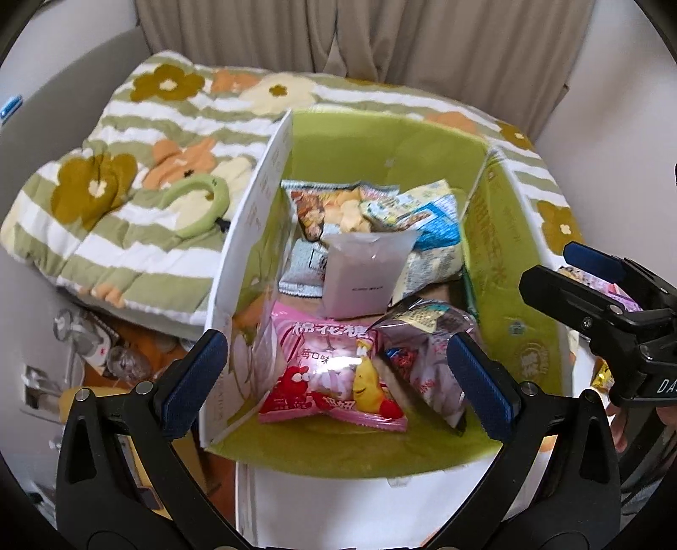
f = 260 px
Q1. checking depth order, the pale lilac pouch at x=364, y=275 or the purple pack at x=427, y=343 nearer the camera?
A1. The purple pack

Q2. checking depth order, the green-lined cardboard box at x=508, y=254 or the pink marshmallow pack at x=334, y=377 nearer the camera?
A2. The pink marshmallow pack

Q3. checking depth order, the spot at pixel x=524, y=367 or the spot at pixel x=379, y=460 nearer the camera?
A3. The spot at pixel x=379, y=460

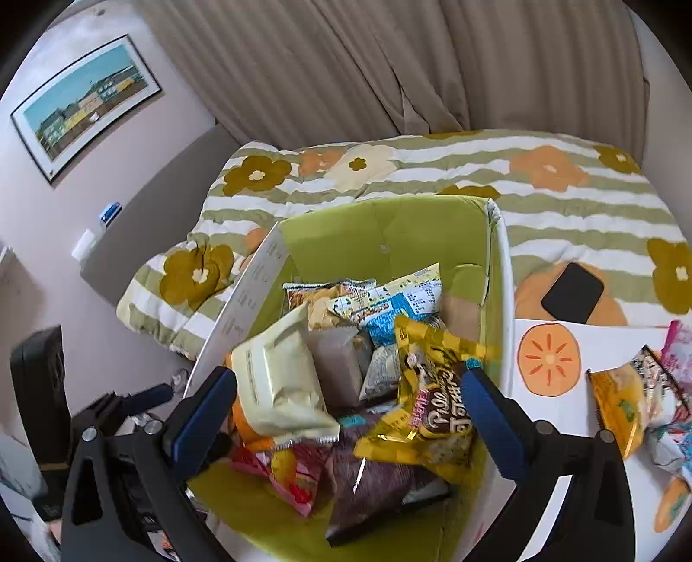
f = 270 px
Q4. checking depth order, the box at x=389, y=233 or the flowered striped quilt at x=433, y=173 nearer the camera?
A4. The box

Q5. checking depth order, the black phone at x=573, y=291 or the spot at pixel x=276, y=170 nearer the camera?
A5. The black phone at x=573, y=291

Q6. checking depth order, the spot at pixel x=299, y=181 or the yellow chocolate-pillow bag at x=433, y=415 nearer the camera?
A6. The yellow chocolate-pillow bag at x=433, y=415

